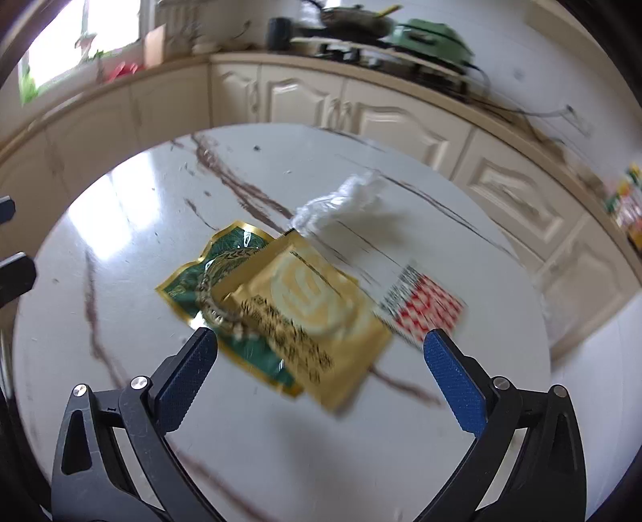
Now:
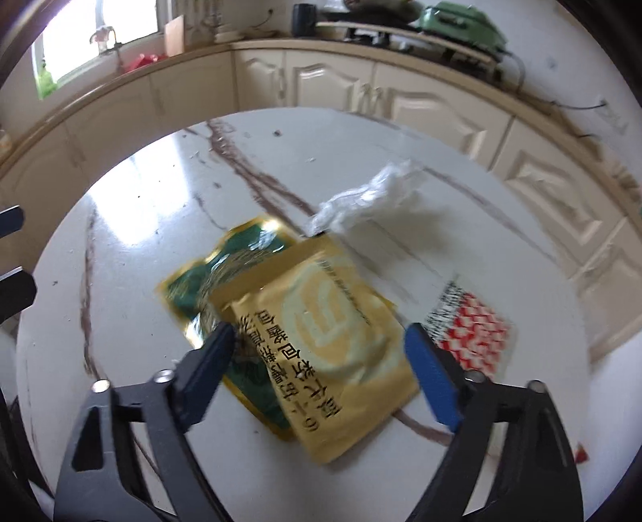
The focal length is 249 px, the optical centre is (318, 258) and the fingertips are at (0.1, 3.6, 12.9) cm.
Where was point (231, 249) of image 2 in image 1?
[219, 250]
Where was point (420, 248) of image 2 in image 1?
[381, 243]
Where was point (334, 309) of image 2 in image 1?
[311, 287]
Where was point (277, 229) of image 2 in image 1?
[256, 229]
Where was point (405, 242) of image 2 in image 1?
[368, 238]
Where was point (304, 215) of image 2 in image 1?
[284, 218]
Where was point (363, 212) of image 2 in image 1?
[333, 214]
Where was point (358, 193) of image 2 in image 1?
[328, 199]
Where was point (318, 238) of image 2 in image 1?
[290, 234]
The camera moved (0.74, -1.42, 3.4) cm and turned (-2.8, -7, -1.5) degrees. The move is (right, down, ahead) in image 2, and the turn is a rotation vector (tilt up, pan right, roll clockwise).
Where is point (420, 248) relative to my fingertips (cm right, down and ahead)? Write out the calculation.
Same point in image 1: (381, 243)
Lens distortion: small
With the camera's turn undone = (381, 243) rotated by (2.8, 7, 1.5) degrees = (415, 232)
Disparity in y = 232 - 248 = -16 px
Pixels from centre = 232 - 258 = -26 px
Depth = (focal length × move down - pixels from centre × move ahead) / disparity = (249 × (-1.42) - (-26) × 3.4) / (-16) = (-353.58 - (-88.4)) / (-16) = -265.18 / (-16) = 16.6 cm
Right of the camera ≈ 7.3 cm
Down from the camera ≈ -0.7 cm
From the fingertips = (right, down, depth) - fingertips = (7.3, -0.7, 16.6) - (0.1, 3.6, 12.9) = (7.2, -4.3, 3.7) cm
If I closed now, would that point be between the fingertips? no
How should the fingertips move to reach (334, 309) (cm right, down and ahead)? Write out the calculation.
Same point in image 1: (311, 287)
Lens distortion: small
With the camera's turn undone = (311, 287) rotated by (2.8, 7, 1.5) degrees = (341, 275)
Disparity in y = 275 - 309 = -34 px
Pixels from centre = 275 - 258 = 17 px
Depth = (focal length × move down - pixels from centre × move ahead) / disparity = (249 × (-1.42) - 17 × 3.4) / (-34) = (-353.58 - 57.8) / (-34) = -411.38 / (-34) = 12.1 cm
Right of the camera = (x - centre x) × depth / focal length = (334 - 318) × 12.1 / 249 = 0.8 cm
Down from the camera = (y - centre y) × depth / focal length = (309 - 258) × 12.1 / 249 = 2.5 cm
From the fingertips = (right, down, depth) - fingertips = (0.8, 2.5, 12.1) - (0.1, 3.6, 12.9) = (0.7, -1.1, -0.8) cm
If I closed now, would that point be between the fingertips? maybe
